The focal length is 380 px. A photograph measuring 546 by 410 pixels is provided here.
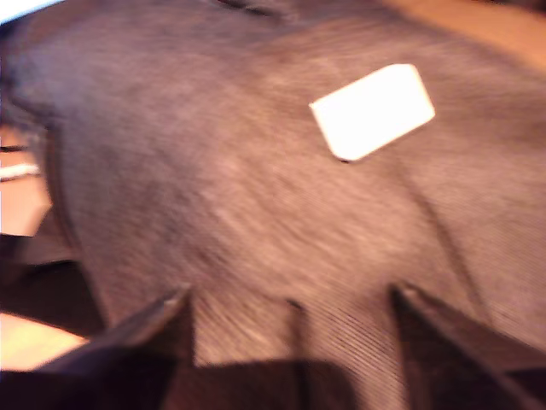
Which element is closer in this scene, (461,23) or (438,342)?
(438,342)

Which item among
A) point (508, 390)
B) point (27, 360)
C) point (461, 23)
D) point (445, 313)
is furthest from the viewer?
point (461, 23)

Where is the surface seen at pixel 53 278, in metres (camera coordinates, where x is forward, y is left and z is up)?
(0.328, 0.191, -0.058)

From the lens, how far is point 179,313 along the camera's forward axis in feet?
0.39

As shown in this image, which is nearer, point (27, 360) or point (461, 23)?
point (27, 360)

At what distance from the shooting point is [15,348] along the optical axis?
1.000ft

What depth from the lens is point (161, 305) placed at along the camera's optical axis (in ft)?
0.37

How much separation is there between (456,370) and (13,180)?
482mm

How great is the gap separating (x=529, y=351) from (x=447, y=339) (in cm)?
1.8

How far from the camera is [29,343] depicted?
307mm

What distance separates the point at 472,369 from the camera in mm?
88

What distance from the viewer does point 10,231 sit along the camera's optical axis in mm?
382

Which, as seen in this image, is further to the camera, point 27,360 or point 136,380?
point 27,360

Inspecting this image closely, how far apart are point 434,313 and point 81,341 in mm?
290

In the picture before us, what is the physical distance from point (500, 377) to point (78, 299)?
12.55 inches

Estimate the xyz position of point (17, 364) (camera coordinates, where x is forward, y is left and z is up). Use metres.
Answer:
(0.297, 0.201, -0.119)

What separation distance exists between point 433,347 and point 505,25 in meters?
0.64

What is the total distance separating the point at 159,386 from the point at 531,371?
8.9 centimetres

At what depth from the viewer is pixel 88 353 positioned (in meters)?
0.09

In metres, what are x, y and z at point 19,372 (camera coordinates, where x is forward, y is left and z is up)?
(0.061, 0.041, -0.026)

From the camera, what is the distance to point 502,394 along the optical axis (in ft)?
0.26

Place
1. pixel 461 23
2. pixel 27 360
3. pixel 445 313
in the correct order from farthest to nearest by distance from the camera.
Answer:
pixel 461 23
pixel 27 360
pixel 445 313

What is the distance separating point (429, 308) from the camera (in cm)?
10.8
